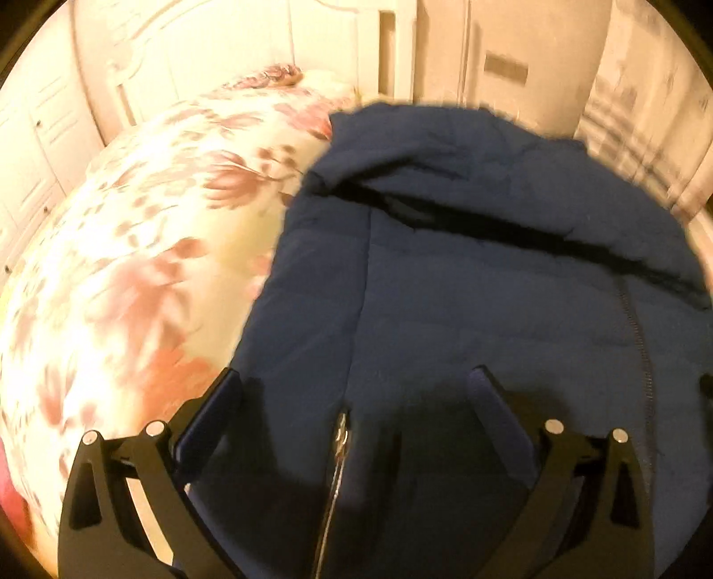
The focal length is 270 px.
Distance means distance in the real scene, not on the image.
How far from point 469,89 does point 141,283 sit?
3.696ft

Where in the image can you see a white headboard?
(214, 53)

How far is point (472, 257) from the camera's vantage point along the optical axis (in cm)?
15.6

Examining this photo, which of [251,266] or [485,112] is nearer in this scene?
[251,266]

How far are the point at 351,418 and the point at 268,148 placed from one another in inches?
8.96

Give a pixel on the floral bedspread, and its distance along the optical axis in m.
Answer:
(133, 267), 0.129 m

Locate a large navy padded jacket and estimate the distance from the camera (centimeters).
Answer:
(467, 276), 14.7 centimeters

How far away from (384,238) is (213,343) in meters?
0.117

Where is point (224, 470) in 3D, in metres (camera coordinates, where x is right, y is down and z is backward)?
(-0.057, 0.076, -0.091)

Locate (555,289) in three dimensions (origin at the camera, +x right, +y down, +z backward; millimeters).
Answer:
(127, -3, -142)

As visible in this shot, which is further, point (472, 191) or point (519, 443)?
point (472, 191)

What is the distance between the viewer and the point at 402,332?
0.130 m

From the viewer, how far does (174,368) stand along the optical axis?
0.391ft

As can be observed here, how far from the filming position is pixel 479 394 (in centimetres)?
9.4

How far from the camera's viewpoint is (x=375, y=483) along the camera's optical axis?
0.092 meters

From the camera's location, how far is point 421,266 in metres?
0.152

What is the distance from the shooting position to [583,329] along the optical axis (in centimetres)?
12.5

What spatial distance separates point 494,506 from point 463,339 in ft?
0.271

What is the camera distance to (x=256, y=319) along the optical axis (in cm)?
13.5
